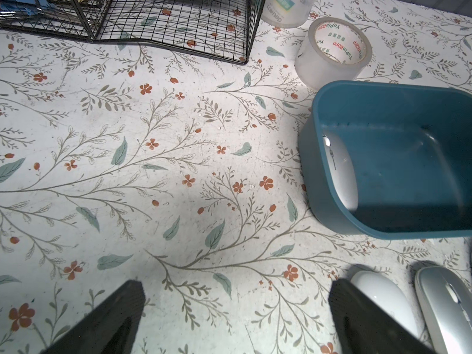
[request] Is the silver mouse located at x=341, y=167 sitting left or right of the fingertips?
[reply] Right.
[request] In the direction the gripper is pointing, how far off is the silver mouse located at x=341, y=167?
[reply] 14.0 cm.
